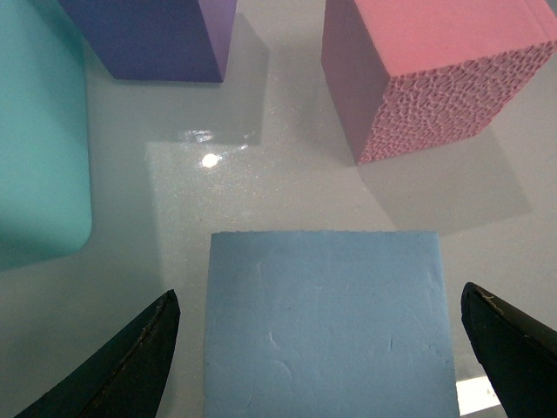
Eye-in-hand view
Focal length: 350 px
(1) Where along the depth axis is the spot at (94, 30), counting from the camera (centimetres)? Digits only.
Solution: 14.6
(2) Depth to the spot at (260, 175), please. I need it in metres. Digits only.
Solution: 0.165
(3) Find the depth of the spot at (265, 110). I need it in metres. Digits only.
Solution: 0.177
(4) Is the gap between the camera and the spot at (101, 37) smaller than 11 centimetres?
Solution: No
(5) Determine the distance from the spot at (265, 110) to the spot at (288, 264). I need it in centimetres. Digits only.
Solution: 11.2
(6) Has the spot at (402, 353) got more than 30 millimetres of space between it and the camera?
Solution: Yes
